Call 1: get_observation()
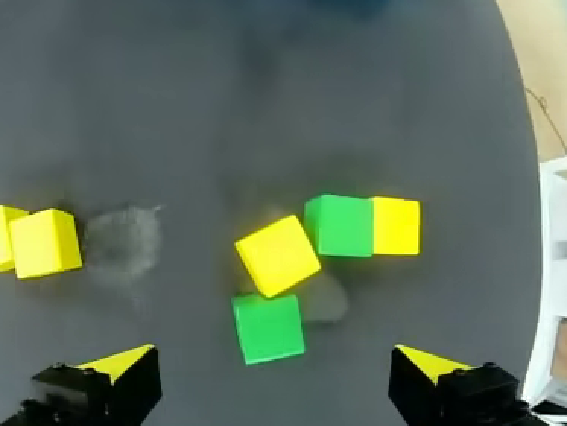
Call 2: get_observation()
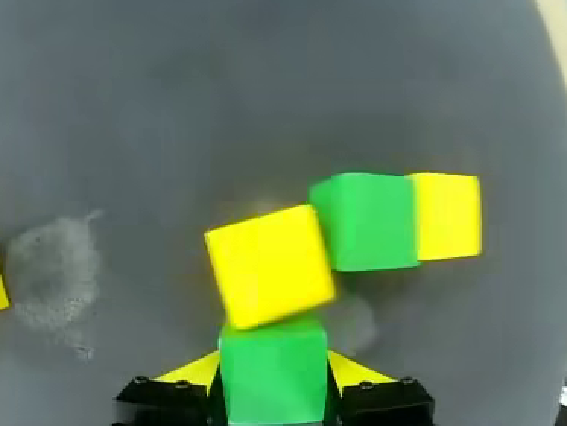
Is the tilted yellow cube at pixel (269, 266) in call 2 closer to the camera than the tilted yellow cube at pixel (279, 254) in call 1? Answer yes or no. Yes
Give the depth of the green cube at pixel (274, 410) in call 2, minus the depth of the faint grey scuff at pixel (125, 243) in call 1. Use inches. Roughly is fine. -3 inches
